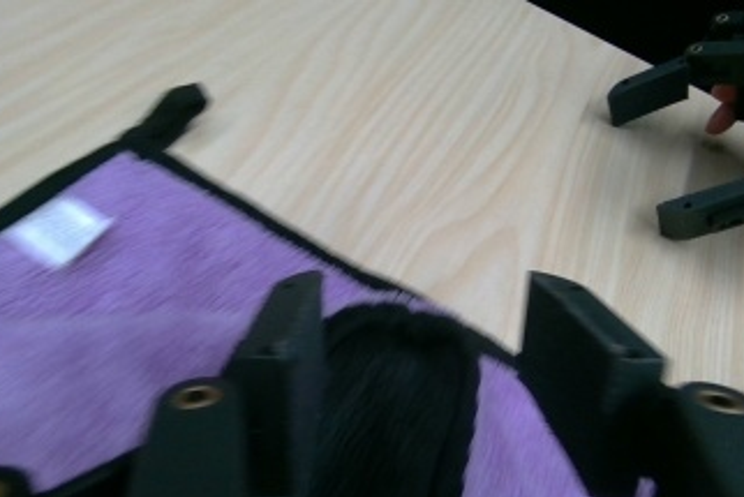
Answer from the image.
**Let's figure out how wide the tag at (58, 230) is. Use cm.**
Probably around 2.3 centimeters.

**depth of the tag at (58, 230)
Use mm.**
Estimated at 163 millimeters.

